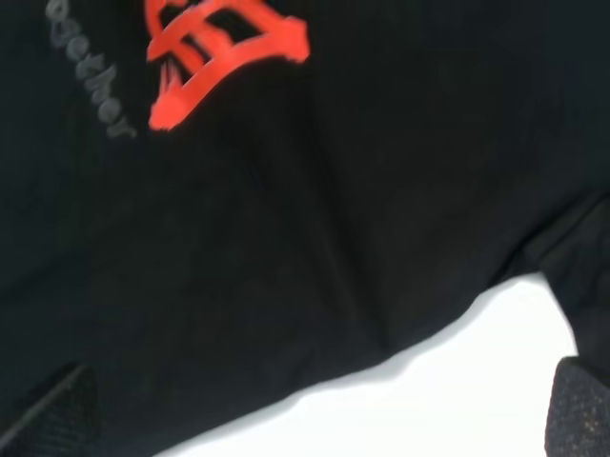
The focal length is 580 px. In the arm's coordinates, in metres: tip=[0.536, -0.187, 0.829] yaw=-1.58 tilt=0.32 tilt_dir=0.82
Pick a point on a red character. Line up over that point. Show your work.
Red character: at (282, 38)
Where the gripper would land: (365, 268)
Error right in the image ≈ -0.032 m
Error up in the image ≈ 0.080 m
Image right, in the arm's axes = (cos(yaw), sin(yaw)) = (cos(-1.58), sin(-1.58)) = (-0.009, -1.000)
Image up, in the arm's axes = (-sin(yaw), cos(yaw)) = (1.000, -0.009)
Move = error right * image right + error up * image up = -0.032 * (-0.009, -1.000) + 0.080 * (1.000, -0.009) = (0.080, 0.031) m
Target = tip + move = (0.536, -0.187) + (0.080, 0.031) = (0.616, -0.156) m
Distance to move = sqrt(0.080^2 + 0.031^2) = 0.086 m
Lined up to begin with (within 0.02 m)? 0.086 >= 0.02, so no
